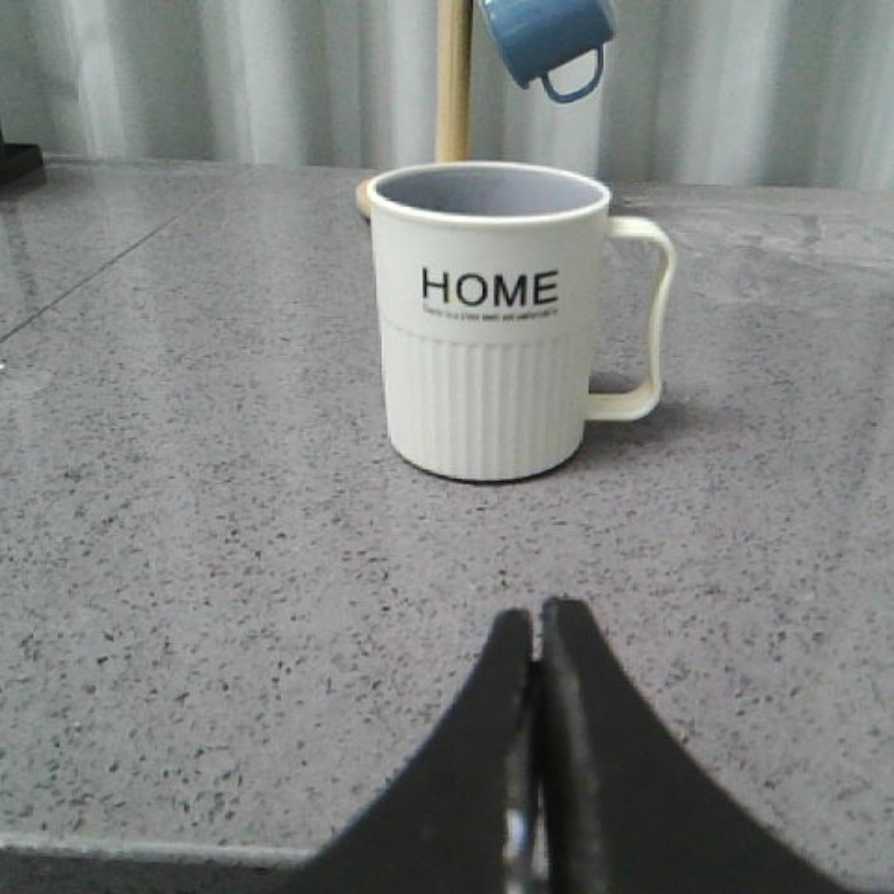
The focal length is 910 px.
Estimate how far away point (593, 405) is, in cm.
35.6
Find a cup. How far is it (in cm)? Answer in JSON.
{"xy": [488, 246], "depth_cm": 28.2}
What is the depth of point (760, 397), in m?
0.401
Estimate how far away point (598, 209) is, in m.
0.299
